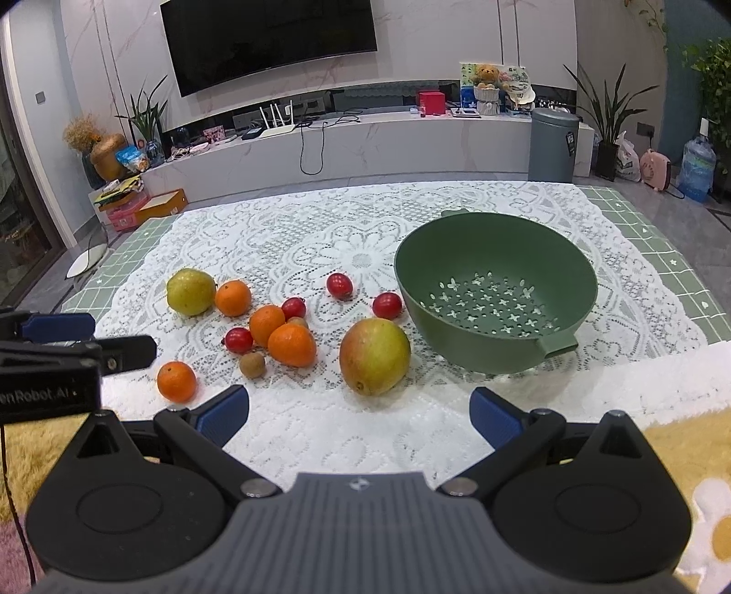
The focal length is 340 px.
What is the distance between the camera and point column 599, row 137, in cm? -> 148.8
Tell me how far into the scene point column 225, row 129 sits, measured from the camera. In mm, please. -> 1912
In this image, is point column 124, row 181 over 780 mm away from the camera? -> yes
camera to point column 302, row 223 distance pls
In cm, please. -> 58.3
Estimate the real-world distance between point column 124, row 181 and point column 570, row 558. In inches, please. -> 100.2
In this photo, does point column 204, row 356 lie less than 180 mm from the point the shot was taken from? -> no
